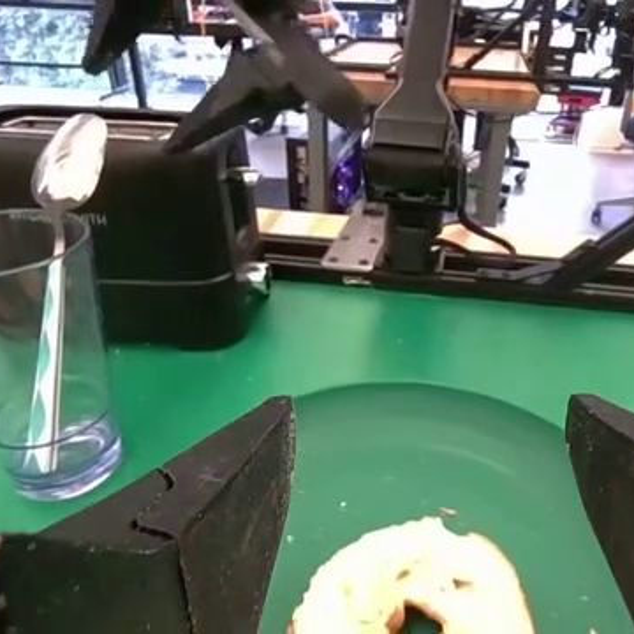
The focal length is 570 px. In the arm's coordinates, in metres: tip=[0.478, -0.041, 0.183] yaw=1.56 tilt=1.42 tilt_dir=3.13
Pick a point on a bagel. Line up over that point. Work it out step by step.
Bagel: pixel (420, 573)
Where the gripper would land: below the picture
Offset right in the picture ~ 0.013 m
Offset up in the picture ~ 0.082 m
Picture right, in the arm's axes = (cos(yaw), sin(yaw)) = (cos(1.56), sin(1.56)) = (0.011, 1.000)
Picture up, in the arm's axes = (-sin(yaw), cos(yaw)) = (-1.000, 0.011)
Move = offset right * picture right + offset up * picture up = 0.013 * (0.011, 1.000) + 0.082 * (-1.000, 0.011) = (-0.082, 0.014) m
Target = tip + move = (0.478, -0.041) + (-0.082, 0.014) = (0.396, -0.027) m
Distance to move = sqrt((-0.082)**2 + 0.014**2) = 0.083 m
Lined up before moving (within 0.02 m)? 0.083 >= 0.02, so no
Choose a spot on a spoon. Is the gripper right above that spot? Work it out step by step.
Spoon: pixel (67, 162)
Where the gripper would land: below the picture
Offset right in the picture ~ -0.182 m
Offset up in the picture ~ 0.226 m
Picture right, in the arm's axes = (cos(yaw), sin(yaw)) = (cos(1.56), sin(1.56)) = (0.011, 1.000)
Picture up, in the arm's axes = (-sin(yaw), cos(yaw)) = (-1.000, 0.011)
Move = offset right * picture right + offset up * picture up = -0.182 * (0.011, 1.000) + 0.226 * (-1.000, 0.011) = (-0.228, -0.180) m
Target = tip + move = (0.478, -0.041) + (-0.228, -0.180) = (0.250, -0.221) m
Distance to move = sqrt((-0.228)**2 + (-0.180)**2) = 0.290 m
Lined up (within 0.02 m)? 0.290 >= 0.02, so no
